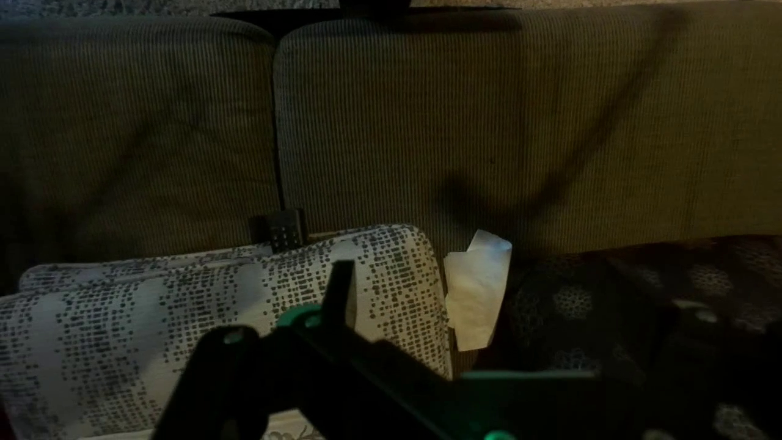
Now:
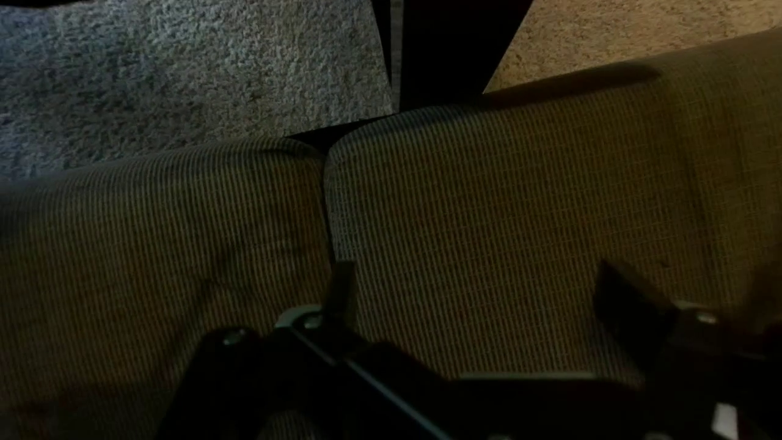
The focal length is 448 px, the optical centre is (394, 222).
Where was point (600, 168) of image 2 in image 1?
[463, 90]
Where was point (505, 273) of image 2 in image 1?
[388, 150]
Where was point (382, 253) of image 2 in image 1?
[308, 123]
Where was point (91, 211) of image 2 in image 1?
[99, 56]
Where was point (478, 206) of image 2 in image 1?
[377, 101]
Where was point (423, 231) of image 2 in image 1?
[338, 113]
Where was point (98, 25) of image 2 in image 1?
out of view
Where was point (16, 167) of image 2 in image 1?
out of view
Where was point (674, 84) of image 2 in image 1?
[527, 38]
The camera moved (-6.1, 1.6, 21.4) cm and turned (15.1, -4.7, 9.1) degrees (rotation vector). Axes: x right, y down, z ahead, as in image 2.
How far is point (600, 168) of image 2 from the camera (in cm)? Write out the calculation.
Same point in image 1: (463, 90)
Lens distortion: small
Corrected for the turn = (463, 90) rotated by (-15.1, 4.7, -9.1) degrees = (485, 199)
Parallax in x = 485 - 600 = -115 px
Pixels from centre = 485 - 394 = 91 px
Depth = (focal length * move right - pixels from centre * move ahead) / parallax = (448 * (-6.1) - 91 * 21.4) / (-115) = (-2732.8 - 1947.4) / (-115) = -4680.2 / (-115) = 40.7 cm
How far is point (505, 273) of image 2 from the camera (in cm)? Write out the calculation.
Same point in image 1: (388, 150)
Lens distortion: small
Corrected for the turn = (388, 150) rotated by (-15.1, 4.7, -9.1) degrees = (423, 267)
Parallax in x = 423 - 505 = -82 px
Pixels from centre = 423 - 394 = 29 px
Depth = (focal length * move right - pixels from centre * move ahead) / parallax = (448 * (-6.1) - 29 * 21.4) / (-82) = (-2732.8 - 620.6) / (-82) = -3353.4 / (-82) = 40.9 cm
